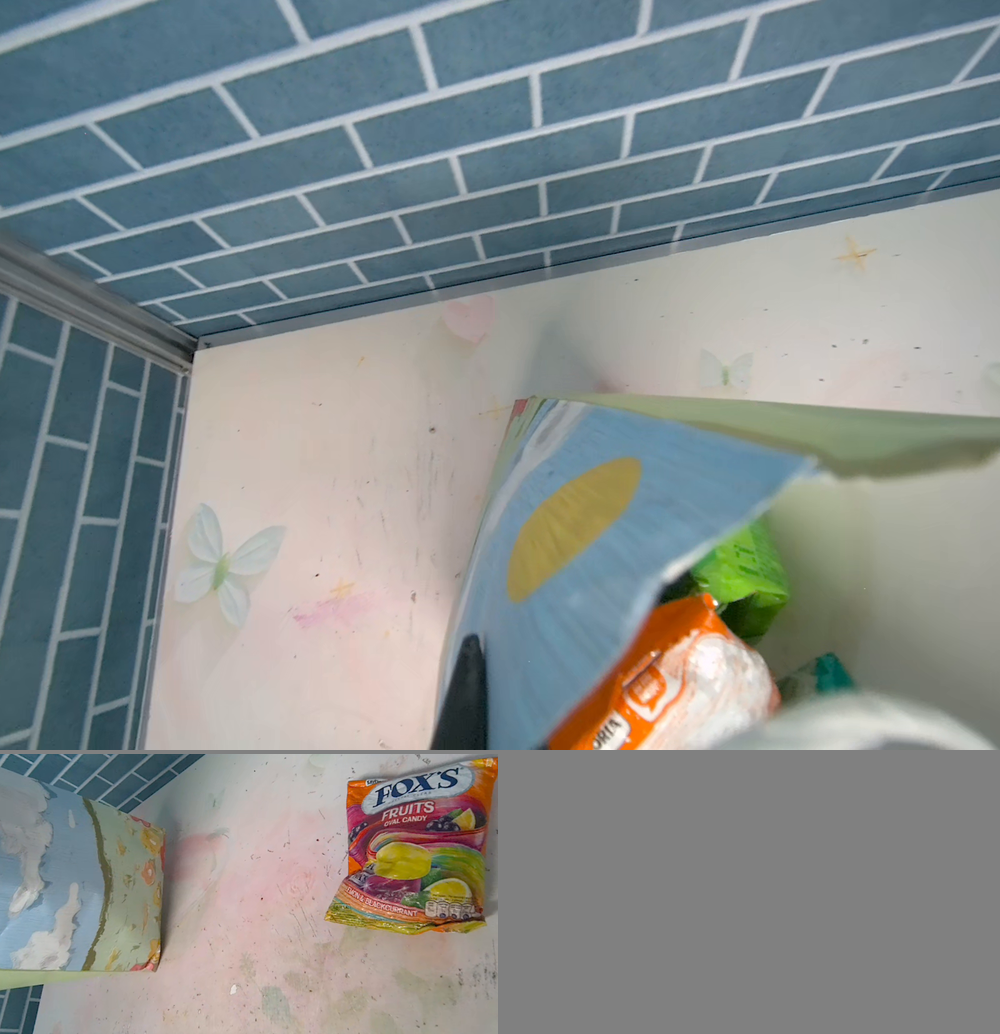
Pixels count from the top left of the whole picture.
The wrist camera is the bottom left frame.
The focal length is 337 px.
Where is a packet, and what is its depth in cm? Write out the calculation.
Location: (418, 852)
Edge pixels: (403, 933), (421, 774)
Apparent size = √((421 - 403)² + (933 - 774)²) = 160 px
Actual size ≈ 13.3 cm
Distance from the camera = focal length × actual size / apparent size = 337 × 13.3 / 160 = 28.0 cm
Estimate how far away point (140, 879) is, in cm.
46.4
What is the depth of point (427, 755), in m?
0.34
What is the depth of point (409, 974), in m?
0.29
